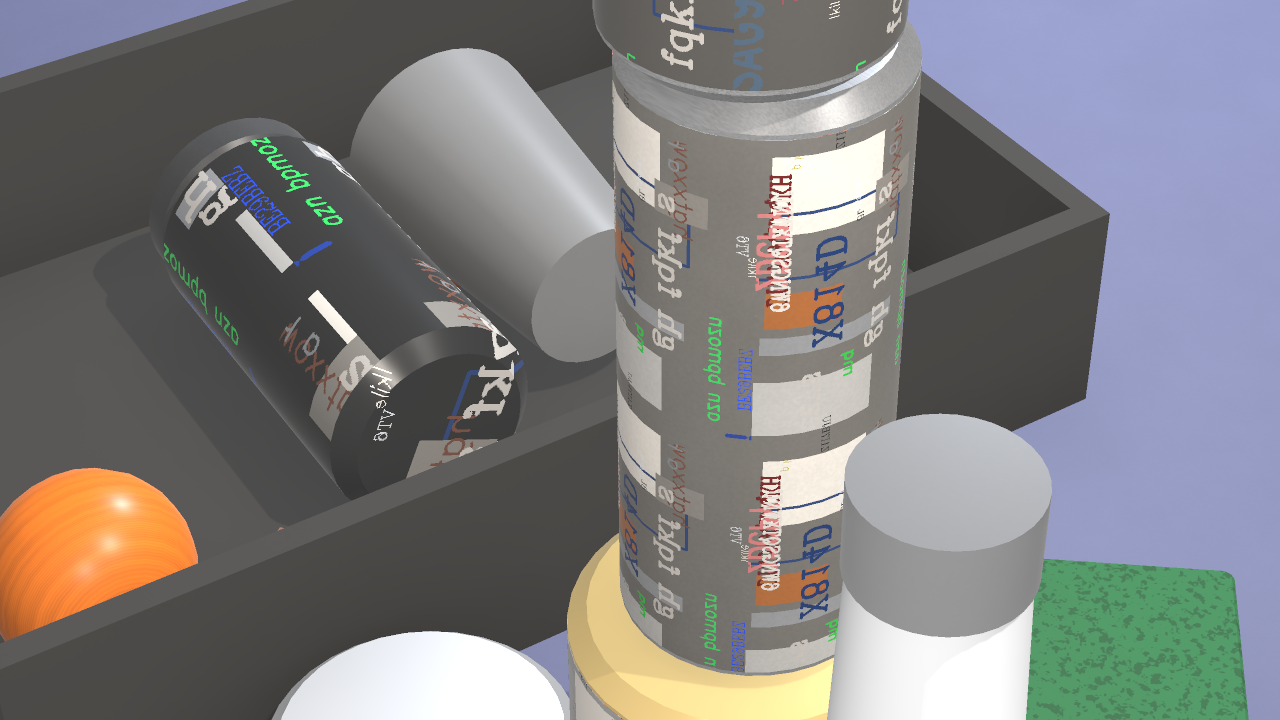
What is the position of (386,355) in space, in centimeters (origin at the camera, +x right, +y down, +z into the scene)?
(-7.5, -0.1, 77.4)

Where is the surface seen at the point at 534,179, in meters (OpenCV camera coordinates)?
(-0.034, -0.058, 0.843)

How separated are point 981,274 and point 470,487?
0.178 metres

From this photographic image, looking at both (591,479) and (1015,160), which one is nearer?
(591,479)

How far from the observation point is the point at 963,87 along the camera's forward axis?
1009 millimetres

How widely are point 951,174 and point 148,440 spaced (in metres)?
0.276

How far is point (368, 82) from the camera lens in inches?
37.62

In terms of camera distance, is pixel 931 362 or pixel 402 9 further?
pixel 402 9

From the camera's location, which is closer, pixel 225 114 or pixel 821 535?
pixel 821 535

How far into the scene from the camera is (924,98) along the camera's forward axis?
86.9 cm

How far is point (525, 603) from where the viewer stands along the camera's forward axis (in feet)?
2.510

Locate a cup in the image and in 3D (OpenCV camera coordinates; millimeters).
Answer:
(496, 197), at (-46, -52, 843)

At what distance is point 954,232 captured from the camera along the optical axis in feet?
2.891

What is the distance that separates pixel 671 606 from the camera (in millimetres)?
505

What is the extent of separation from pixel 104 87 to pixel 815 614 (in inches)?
18.49

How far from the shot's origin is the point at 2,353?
2.890ft

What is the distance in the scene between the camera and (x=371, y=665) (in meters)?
0.723

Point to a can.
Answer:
(753, 350)

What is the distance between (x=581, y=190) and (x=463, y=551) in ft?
0.500
